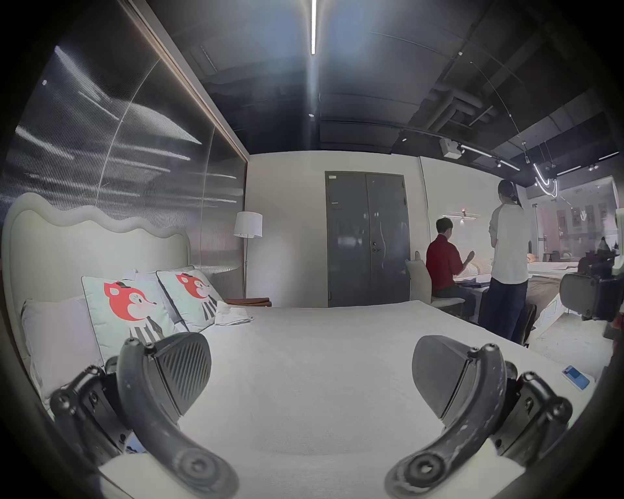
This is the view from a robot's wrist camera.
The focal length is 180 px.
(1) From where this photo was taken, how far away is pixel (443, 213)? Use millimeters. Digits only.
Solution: 2852
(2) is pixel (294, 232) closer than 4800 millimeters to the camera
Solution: yes
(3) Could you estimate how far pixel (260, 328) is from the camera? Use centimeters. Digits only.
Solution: 89.7
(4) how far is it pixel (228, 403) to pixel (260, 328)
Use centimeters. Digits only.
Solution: 55.6
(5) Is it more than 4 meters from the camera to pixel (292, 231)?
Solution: no
